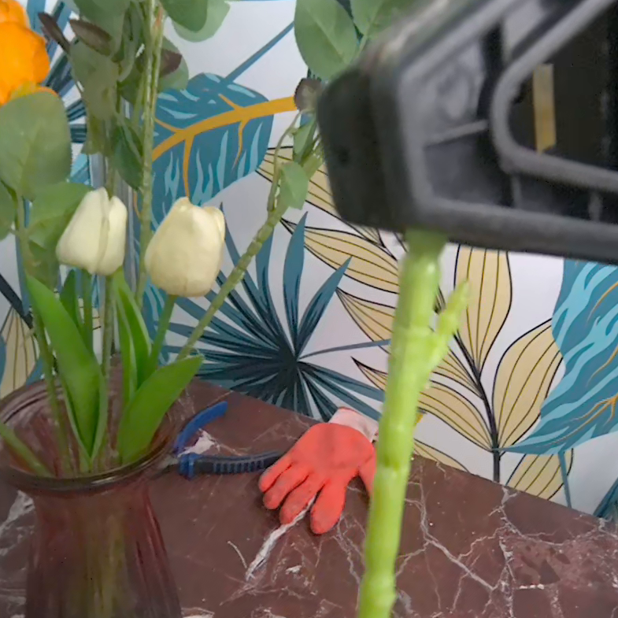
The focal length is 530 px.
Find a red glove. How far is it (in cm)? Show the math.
Position in the image: (331, 453)
Opposite edges: (292, 447), (344, 500)
Apparent size = sqrt((344 - 292)**2 + (500 - 447)**2) = 74 px
Physical size ~ 8.7 cm
Distance = focal length * physical size / apparent size = 530 * 8.7 / 74 = 62.3 cm
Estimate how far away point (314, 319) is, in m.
0.706
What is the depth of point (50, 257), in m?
0.286
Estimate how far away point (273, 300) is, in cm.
71.0
